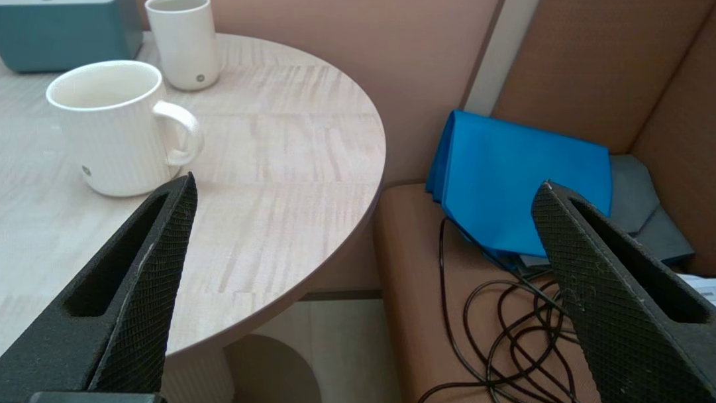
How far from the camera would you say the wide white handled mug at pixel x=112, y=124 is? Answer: About 336 millimetres
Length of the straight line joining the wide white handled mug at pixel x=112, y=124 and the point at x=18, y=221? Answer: About 127 millimetres
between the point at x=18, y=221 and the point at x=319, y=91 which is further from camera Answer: The point at x=319, y=91
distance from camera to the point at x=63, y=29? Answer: About 522 millimetres
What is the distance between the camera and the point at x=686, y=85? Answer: About 720 millimetres
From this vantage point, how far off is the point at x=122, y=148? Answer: About 352 millimetres
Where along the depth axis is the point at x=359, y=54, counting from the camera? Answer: About 768 millimetres
